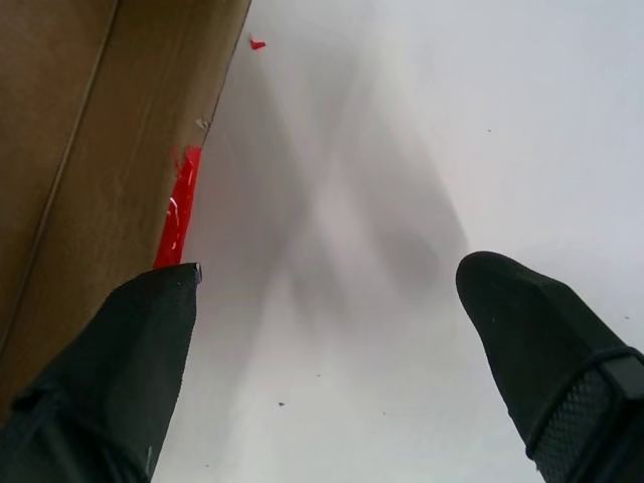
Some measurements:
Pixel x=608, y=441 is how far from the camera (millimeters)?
57 mm.
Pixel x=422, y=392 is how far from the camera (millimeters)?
114 mm.
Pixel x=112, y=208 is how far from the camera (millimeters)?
123 mm.
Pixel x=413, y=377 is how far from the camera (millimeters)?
115 mm.
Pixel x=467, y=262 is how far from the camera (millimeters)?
98 mm.
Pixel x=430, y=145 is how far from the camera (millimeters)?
123 mm.
